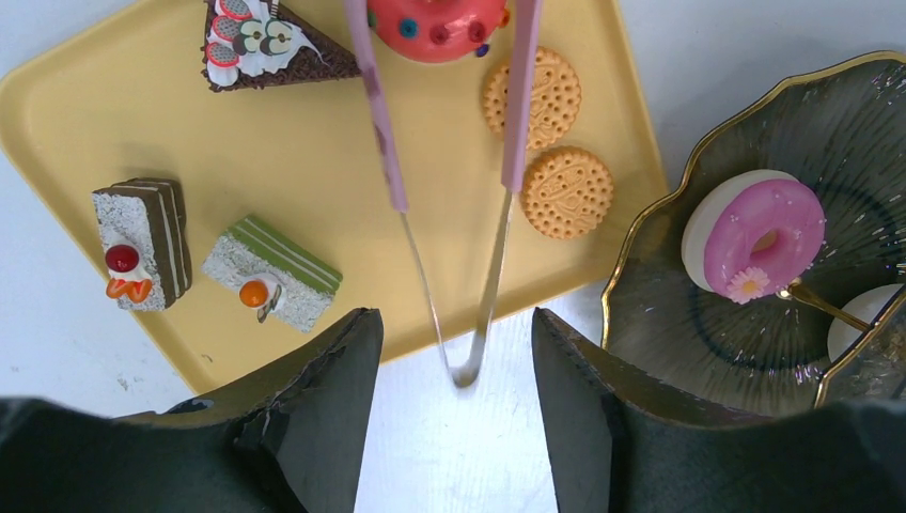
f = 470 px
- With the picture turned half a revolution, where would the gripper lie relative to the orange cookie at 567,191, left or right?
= right
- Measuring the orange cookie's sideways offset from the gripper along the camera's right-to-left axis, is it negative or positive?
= negative
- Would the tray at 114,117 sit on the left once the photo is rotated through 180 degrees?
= no
